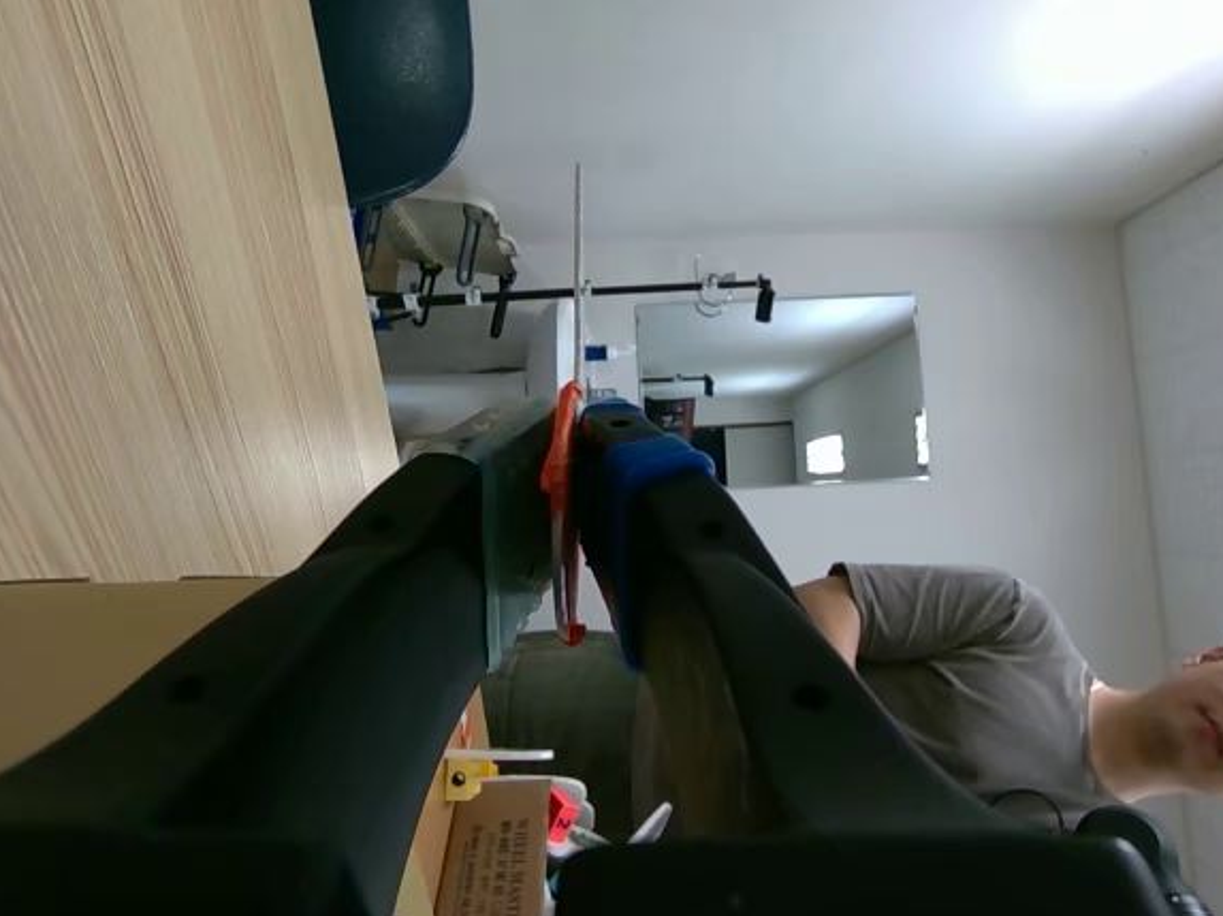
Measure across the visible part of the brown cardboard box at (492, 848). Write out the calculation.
Real span ≈ 7.7 cm
Opposite edges: (449, 846), (545, 851)
Apparent span = √((545 - 449)² + (851 - 846)²) = 96 px
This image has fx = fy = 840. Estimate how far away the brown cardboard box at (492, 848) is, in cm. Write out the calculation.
Distance = focal length · real span / apparent span = 840 · 7.7 / 96 = 67.4 cm
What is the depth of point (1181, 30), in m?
1.53
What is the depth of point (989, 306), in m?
2.56
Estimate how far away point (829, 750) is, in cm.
6.1
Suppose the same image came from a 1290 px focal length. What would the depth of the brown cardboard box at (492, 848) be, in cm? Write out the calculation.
Distance = focal length · real span / apparent span = 1290 · 7.7 / 96 = 103.5 cm
